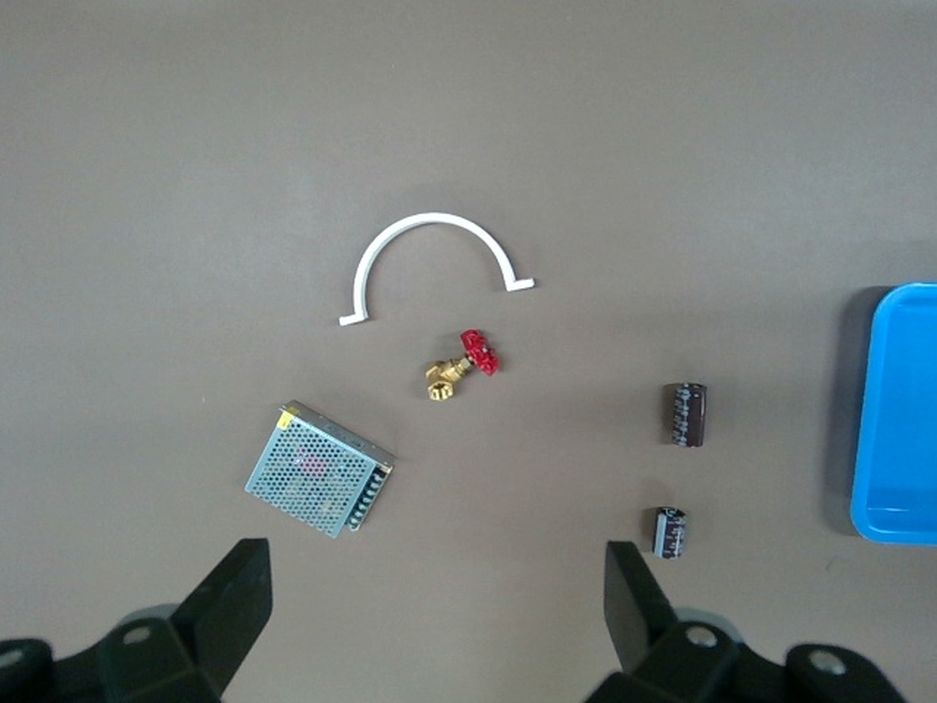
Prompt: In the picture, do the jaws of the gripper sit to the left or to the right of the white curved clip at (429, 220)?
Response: right

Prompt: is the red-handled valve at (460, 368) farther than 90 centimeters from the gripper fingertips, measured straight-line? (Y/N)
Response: N

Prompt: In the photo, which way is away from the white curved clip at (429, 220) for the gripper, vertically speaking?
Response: down

